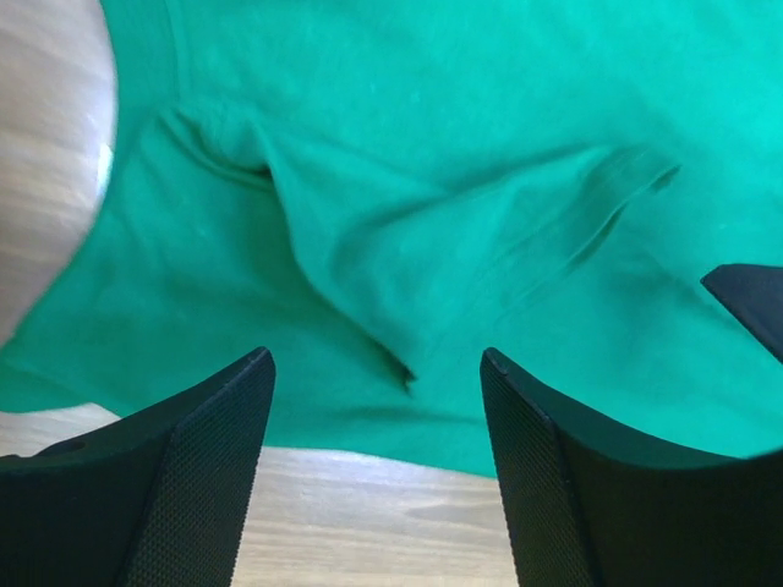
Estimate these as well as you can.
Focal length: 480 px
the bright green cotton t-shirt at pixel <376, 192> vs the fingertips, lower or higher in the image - higher
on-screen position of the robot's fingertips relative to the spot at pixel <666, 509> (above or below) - above
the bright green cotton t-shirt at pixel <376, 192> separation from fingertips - 3.5 in
